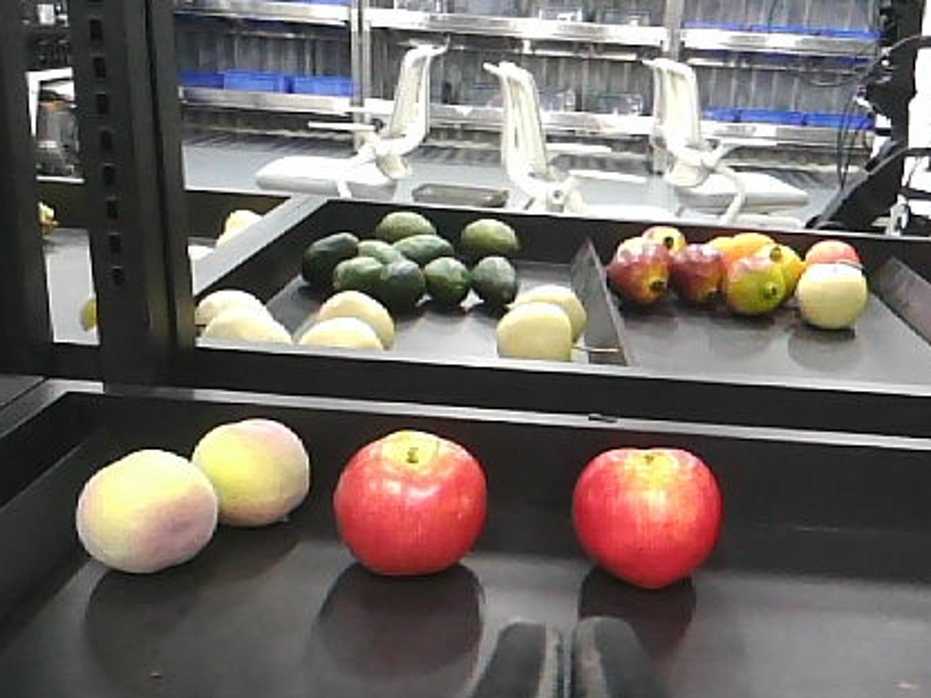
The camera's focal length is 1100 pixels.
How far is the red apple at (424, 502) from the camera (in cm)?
69.7
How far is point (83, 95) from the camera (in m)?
0.774
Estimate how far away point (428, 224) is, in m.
1.545
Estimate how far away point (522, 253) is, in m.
1.601
